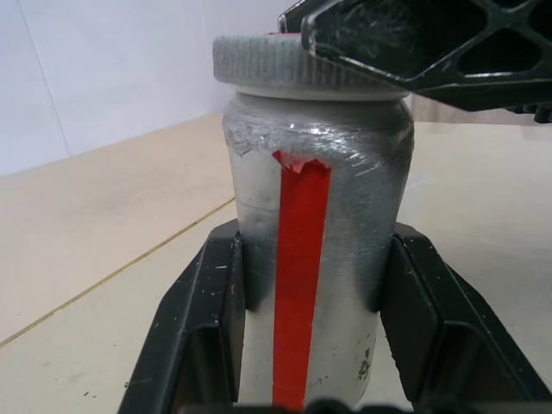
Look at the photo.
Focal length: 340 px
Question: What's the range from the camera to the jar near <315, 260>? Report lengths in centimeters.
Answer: 7.1 centimeters

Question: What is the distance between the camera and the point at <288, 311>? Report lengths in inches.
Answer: 3.1 inches

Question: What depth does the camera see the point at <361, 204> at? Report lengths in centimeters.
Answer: 6.6 centimeters

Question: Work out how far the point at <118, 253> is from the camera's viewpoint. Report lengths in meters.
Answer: 0.285 meters

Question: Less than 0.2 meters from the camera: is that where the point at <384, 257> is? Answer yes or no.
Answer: yes

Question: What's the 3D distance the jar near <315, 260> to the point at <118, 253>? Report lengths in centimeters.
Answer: 25.8 centimeters

